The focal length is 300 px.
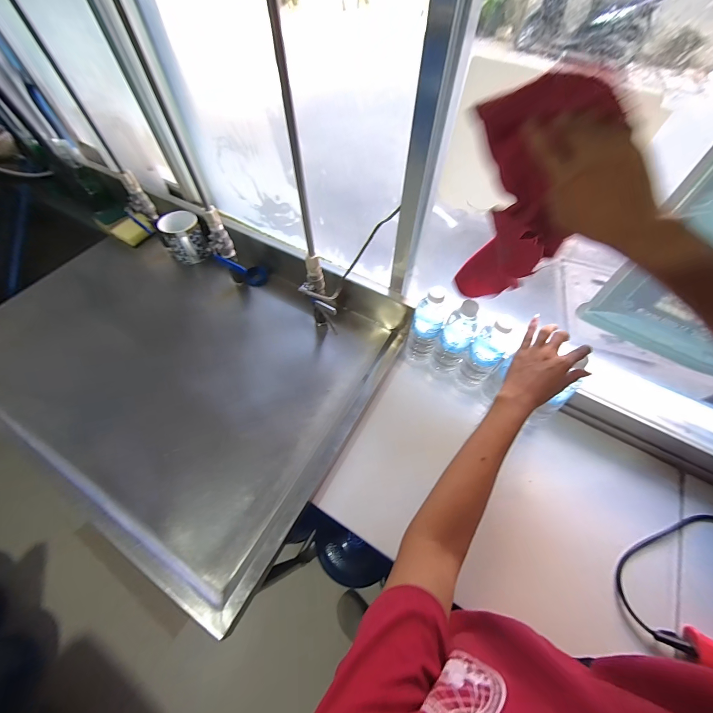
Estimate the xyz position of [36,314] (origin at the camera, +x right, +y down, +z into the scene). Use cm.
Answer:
(-76.3, -10.0, 72.4)

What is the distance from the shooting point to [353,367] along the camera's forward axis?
676mm

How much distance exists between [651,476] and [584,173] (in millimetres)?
591

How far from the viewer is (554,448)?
60.1cm

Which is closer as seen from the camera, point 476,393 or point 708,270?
point 708,270

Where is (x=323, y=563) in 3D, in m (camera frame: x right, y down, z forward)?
(-0.098, 0.625, 0.916)

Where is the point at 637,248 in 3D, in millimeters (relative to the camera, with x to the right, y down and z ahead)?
(279, -107, 301)

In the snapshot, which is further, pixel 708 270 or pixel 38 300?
pixel 38 300

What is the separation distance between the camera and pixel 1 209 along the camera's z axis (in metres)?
0.890

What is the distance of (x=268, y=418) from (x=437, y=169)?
52.0 centimetres

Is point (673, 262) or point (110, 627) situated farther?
point (110, 627)

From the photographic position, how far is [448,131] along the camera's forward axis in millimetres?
409

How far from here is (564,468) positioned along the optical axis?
0.584 metres

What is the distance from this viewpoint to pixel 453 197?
0.450m

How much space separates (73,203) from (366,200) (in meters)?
1.012

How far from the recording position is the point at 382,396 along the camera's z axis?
0.662 meters

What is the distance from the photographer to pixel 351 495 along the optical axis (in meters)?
0.572

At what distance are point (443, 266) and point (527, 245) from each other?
225mm

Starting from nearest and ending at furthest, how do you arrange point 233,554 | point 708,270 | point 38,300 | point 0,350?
point 708,270, point 233,554, point 0,350, point 38,300

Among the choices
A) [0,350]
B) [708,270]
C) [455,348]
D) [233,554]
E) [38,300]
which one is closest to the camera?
[708,270]

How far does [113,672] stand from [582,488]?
4.831 ft

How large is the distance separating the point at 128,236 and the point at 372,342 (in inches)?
28.23

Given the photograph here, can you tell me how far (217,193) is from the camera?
0.813 metres
